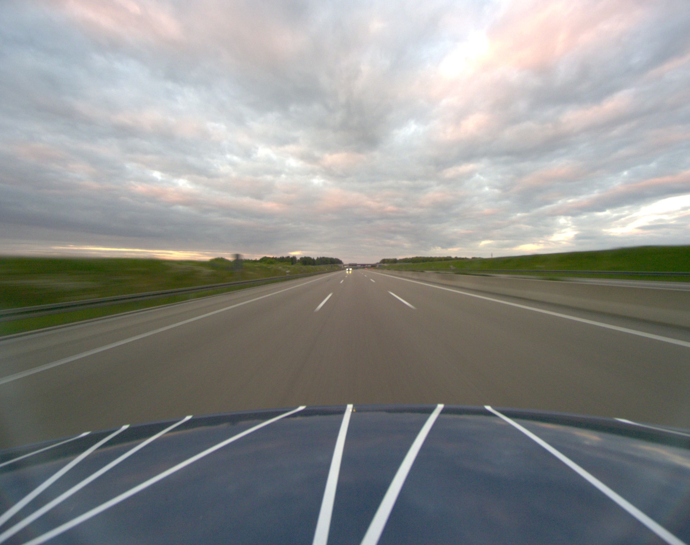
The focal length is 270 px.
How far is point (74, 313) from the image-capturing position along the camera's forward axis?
27.8 feet

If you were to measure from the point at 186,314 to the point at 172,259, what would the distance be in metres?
13.5

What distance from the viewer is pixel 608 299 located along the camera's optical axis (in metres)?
7.31

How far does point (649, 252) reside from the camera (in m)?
28.0

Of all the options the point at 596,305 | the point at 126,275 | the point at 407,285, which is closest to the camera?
the point at 596,305

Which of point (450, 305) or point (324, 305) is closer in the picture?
point (450, 305)

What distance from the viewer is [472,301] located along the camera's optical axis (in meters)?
11.7

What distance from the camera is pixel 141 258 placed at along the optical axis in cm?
1949

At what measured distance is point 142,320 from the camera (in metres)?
9.81

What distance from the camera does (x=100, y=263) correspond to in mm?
16074

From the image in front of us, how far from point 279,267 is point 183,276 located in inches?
1173

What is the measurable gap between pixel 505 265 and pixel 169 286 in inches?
2183

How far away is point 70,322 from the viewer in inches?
364

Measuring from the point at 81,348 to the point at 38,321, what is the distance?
2691mm

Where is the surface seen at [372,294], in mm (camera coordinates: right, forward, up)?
(1707, 16218, -1312)

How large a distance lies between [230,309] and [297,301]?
316 cm

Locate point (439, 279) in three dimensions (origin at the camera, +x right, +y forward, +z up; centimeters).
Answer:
(794, 2233, -59)

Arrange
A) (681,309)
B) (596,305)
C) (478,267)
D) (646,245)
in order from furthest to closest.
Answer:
1. (478,267)
2. (646,245)
3. (596,305)
4. (681,309)

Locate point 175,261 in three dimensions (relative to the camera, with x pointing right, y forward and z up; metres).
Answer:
(-13.73, 22.03, 0.91)

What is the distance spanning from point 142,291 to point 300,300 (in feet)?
31.5

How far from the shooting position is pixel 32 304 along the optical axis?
10.7 meters

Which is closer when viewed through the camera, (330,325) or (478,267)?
(330,325)

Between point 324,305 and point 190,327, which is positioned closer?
point 190,327
